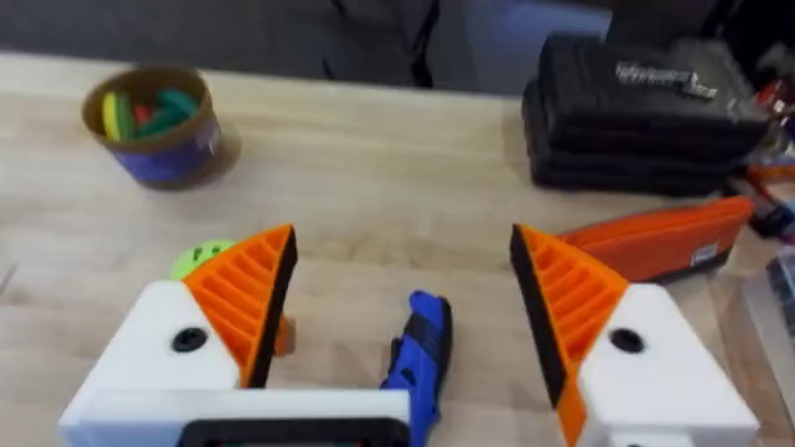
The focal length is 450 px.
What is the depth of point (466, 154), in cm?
60.9
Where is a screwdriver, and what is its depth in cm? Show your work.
Position in the image: (422, 354)
Edges: (390, 363), (445, 374)
Apparent size = √((445 - 390)² + (374 - 363)²) = 56 px
Actual size ≈ 5.0 cm
Distance from the camera = focal length · actual size / apparent size = 450 · 5.0 / 56 = 40.2 cm
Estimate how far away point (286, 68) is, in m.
1.997
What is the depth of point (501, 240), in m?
0.528
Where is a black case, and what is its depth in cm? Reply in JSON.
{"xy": [634, 112], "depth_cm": 48.4}
